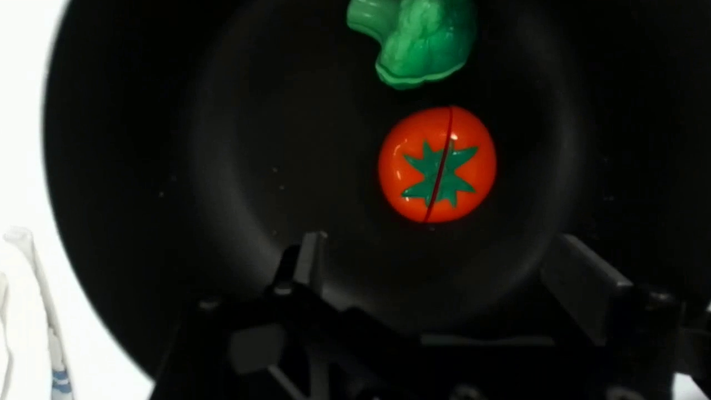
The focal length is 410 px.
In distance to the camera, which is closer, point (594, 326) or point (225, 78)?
point (594, 326)

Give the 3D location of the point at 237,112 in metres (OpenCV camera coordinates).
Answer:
(-0.068, -0.051, 0.235)

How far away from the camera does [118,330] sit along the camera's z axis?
179mm

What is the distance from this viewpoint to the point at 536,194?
0.717 ft

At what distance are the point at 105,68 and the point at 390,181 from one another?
134 millimetres

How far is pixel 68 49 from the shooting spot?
15.3 cm

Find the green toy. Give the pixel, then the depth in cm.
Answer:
[424,42], 17.7 cm

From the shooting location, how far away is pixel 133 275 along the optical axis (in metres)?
0.194

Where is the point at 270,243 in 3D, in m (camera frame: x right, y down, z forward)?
(-0.053, 0.027, 0.257)

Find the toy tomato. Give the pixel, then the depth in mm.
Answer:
(438, 165), 191 mm

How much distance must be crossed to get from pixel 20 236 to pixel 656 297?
378 mm

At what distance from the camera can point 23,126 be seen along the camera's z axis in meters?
0.275

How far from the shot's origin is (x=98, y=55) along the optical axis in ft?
0.545

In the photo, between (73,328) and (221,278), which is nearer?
(221,278)

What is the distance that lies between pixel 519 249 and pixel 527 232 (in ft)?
0.035

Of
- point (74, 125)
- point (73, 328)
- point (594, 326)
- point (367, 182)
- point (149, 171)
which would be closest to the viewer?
point (594, 326)

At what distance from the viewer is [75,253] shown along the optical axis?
0.579 ft

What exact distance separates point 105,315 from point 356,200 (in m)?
0.138

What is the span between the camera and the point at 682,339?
112mm
